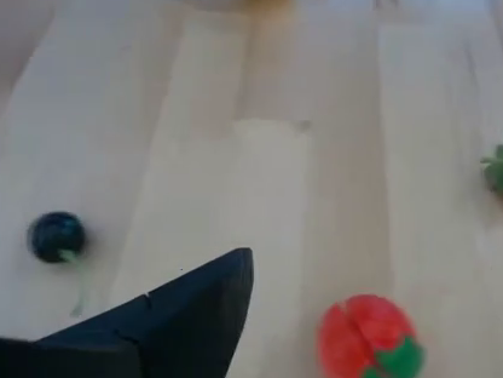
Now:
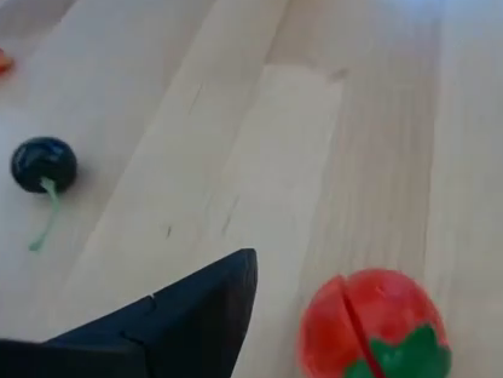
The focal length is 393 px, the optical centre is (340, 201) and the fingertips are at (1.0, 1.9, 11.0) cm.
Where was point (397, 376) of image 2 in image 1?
[394, 371]
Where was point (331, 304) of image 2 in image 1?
[340, 328]
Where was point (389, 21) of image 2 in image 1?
[337, 73]
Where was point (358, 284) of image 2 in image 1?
[356, 309]
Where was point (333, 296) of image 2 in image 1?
[339, 320]
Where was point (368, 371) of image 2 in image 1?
[375, 370]
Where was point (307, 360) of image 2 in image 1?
[327, 368]
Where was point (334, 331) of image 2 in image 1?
[346, 347]
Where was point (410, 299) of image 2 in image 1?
[395, 318]
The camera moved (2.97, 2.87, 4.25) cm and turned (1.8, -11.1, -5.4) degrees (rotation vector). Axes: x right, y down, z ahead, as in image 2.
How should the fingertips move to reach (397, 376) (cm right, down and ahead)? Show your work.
In image 1: (394, 371)
Lens distortion: small
With the camera's turn undone = (394, 371) rotated by (-1.8, 11.1, 5.4) degrees = (458, 402)
Disparity in x = 458 - 397 = 61 px
Pixels from centre = 458 - 340 = 118 px
Depth = (focal length * move right - pixels from centre * move ahead) / disparity = (393 * 2.97 - 118 * 4.25) / 61 = (1167.21 - 501.5) / 61 = 665.71 / 61 = 10.9 cm
Right of the camera = (x - centre x) * depth / focal length = (397 - 340) * 10.9 / 393 = 1.6 cm
Down from the camera = (y - centre y) * depth / focal length = (376 - 201) * 10.9 / 393 = 4.9 cm
From the fingertips = (right, down, depth) - fingertips = (1.6, 4.9, 10.9) - (1.0, 1.9, 11.0) = (0.6, 3.0, -0.1) cm
If I closed now, would that point be between the fingertips? no
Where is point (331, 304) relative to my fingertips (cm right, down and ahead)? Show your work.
In image 1: (340, 328)
Lens distortion: small
With the camera's turn undone = (340, 328) rotated by (-1.8, 11.1, 5.4) degrees = (404, 347)
Disparity in x = 404 - 331 = 73 px
Pixels from centre = 404 - 340 = 64 px
Depth = (focal length * move right - pixels from centre * move ahead) / disparity = (393 * 2.97 - 64 * 4.25) / 73 = (1167.21 - 272) / 73 = 895.21 / 73 = 12.3 cm
Right of the camera = (x - centre x) * depth / focal length = (331 - 340) * 12.3 / 393 = -0.3 cm
Down from the camera = (y - centre y) * depth / focal length = (304 - 201) * 12.3 / 393 = 3.2 cm
From the fingertips = (right, down, depth) - fingertips = (-0.3, 3.2, 12.3) - (1.0, 1.9, 11.0) = (-1.3, 1.3, 1.3) cm
If I closed now, would that point be between the fingertips? maybe
